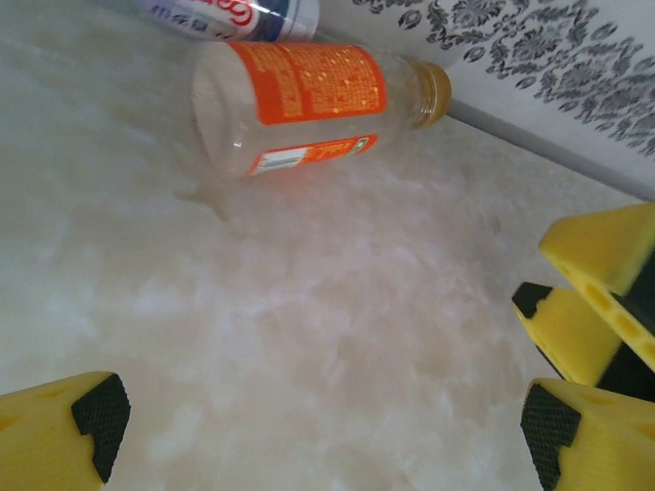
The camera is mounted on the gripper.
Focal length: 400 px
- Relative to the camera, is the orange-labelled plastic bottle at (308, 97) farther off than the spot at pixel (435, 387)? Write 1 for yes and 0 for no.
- 0
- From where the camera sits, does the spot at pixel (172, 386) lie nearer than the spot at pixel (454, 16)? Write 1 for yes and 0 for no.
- 1
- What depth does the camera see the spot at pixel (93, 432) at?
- approx. 82mm
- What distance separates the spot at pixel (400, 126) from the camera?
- approx. 228mm
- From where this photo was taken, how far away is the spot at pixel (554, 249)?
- approx. 145mm
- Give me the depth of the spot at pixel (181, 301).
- approx. 182mm
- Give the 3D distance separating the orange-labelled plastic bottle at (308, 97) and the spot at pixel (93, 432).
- approx. 145mm
